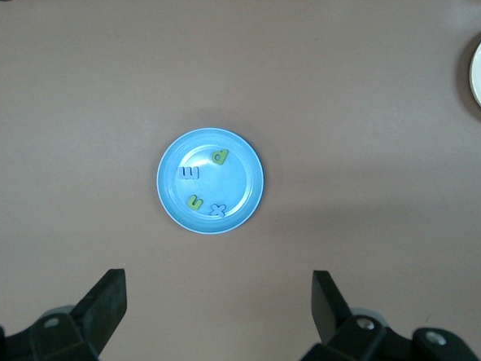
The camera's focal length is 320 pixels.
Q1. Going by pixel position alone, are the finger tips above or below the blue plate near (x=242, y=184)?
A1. below

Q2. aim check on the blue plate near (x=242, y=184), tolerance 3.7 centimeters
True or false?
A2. true

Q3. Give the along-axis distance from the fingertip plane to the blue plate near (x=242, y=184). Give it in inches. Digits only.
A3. 18

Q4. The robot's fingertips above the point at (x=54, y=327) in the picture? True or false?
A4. true

